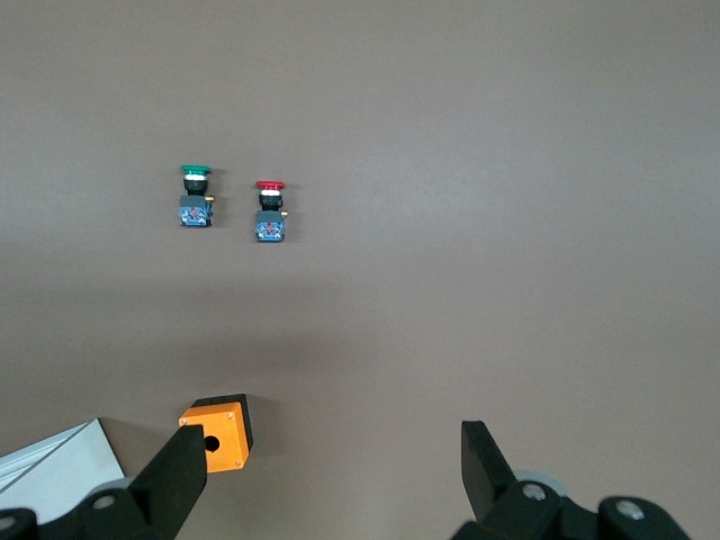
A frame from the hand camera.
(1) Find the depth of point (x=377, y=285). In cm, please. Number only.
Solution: 60.6
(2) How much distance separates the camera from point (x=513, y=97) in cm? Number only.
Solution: 58.1
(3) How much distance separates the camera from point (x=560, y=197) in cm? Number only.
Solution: 59.7
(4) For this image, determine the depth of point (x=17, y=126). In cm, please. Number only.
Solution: 56.9
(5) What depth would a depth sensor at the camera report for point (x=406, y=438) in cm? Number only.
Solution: 63.1
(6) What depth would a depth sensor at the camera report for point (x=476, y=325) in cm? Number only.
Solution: 61.5
